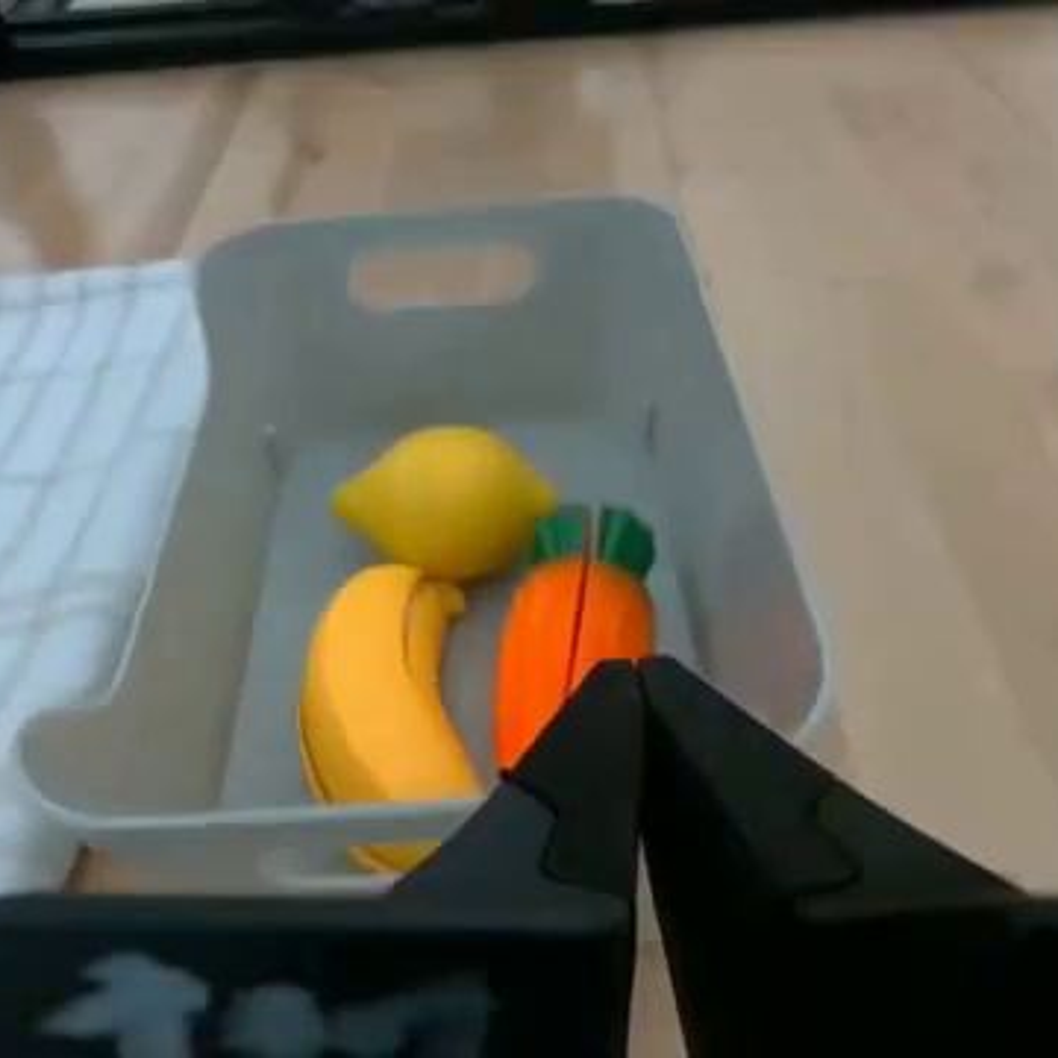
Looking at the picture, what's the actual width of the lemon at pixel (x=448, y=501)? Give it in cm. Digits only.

4.1

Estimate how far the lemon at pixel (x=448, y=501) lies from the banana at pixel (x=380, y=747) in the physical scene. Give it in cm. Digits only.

6.9

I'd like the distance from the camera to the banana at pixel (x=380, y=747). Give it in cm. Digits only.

18.9

